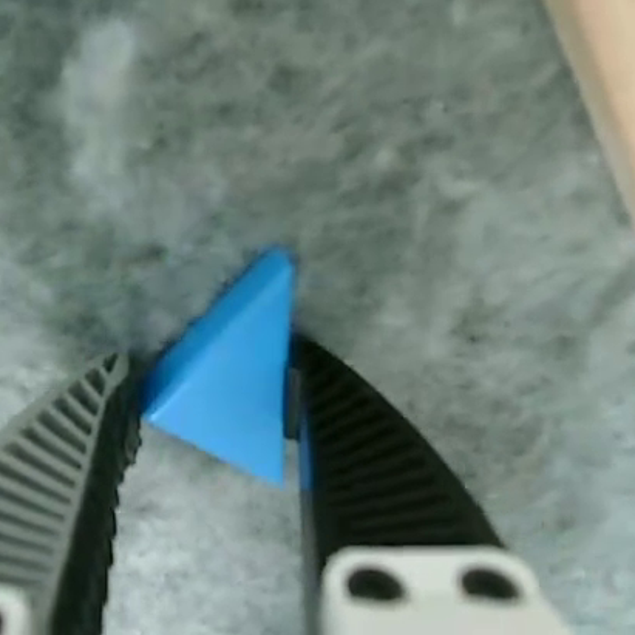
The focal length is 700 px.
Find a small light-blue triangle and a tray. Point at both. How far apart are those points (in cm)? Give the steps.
Small light-blue triangle: at (227, 373), depth ~ 10.7 cm
Tray: at (617, 81), depth ~ 9.2 cm
Difference across the image ~ 6.5 cm
Depth difference = 10.7 - 9.2 = 1.5 cm
Total distance = sqrt(difference across the image**2 + depth difference**2) = sqrt(6.5**2 + 1.5**2) = 6.7 cm
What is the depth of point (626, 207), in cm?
10.7
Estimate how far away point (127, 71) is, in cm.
8.4
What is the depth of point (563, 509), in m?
0.146
